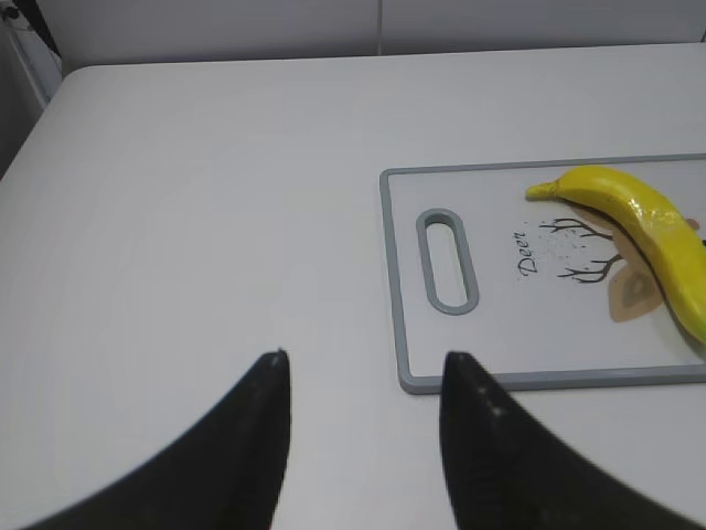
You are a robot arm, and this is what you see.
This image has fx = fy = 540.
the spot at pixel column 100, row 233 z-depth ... 18.9 in
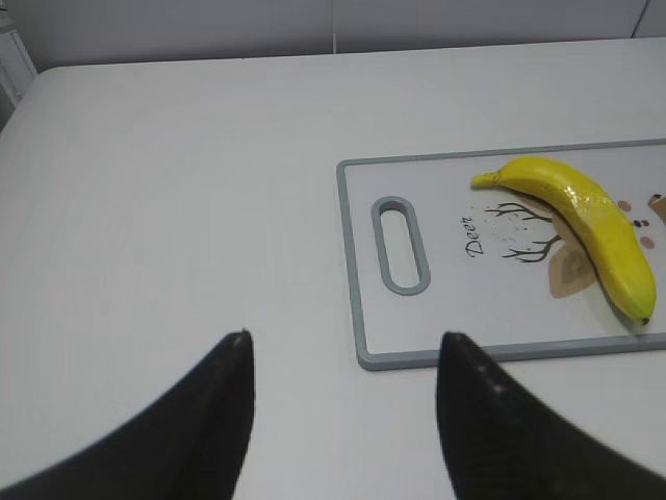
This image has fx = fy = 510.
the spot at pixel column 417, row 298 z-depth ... 16.0 in
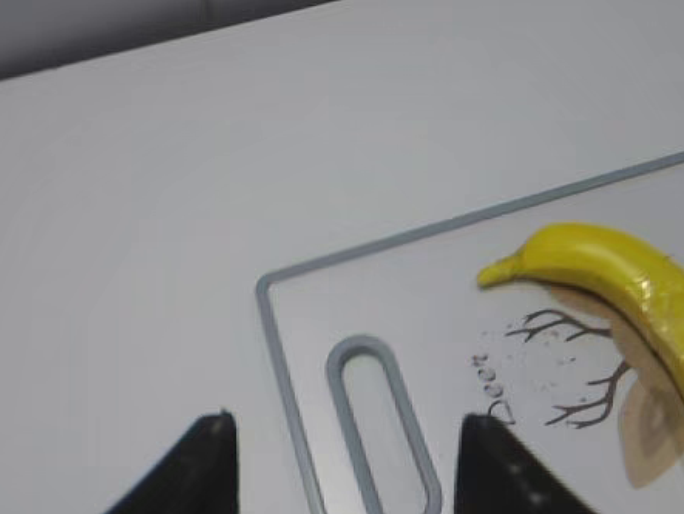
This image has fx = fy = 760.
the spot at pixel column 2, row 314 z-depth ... 18.5 in
